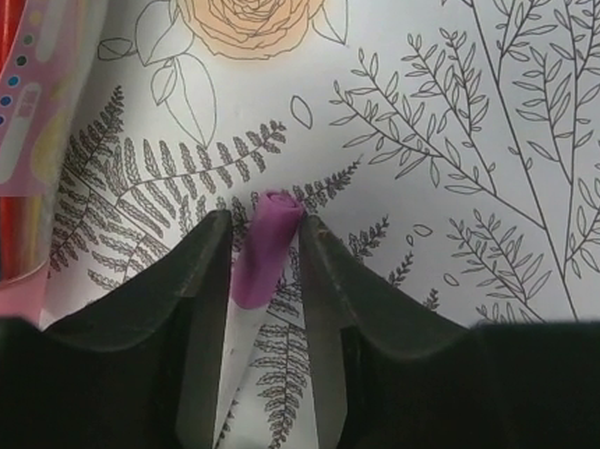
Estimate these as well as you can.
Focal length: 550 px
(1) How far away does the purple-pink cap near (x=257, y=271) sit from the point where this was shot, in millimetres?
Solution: roughly 151mm
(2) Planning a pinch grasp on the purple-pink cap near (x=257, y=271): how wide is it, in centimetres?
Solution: roughly 1.2cm
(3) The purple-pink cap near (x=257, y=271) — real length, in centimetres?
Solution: roughly 3.5cm
